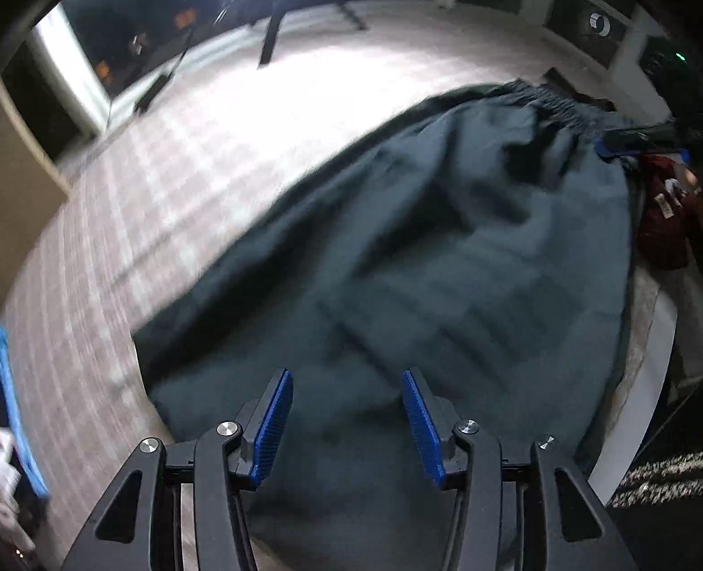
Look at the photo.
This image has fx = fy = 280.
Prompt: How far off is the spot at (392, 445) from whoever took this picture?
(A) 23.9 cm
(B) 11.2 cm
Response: (B) 11.2 cm

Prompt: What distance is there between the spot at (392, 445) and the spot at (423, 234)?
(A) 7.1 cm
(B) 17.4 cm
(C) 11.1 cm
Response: (C) 11.1 cm

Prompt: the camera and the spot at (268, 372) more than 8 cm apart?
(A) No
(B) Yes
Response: (B) Yes

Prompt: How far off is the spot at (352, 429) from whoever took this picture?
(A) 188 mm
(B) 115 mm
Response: (B) 115 mm

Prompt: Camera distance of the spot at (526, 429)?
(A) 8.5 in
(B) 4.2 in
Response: (B) 4.2 in

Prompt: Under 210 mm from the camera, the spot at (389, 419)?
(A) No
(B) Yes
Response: (B) Yes

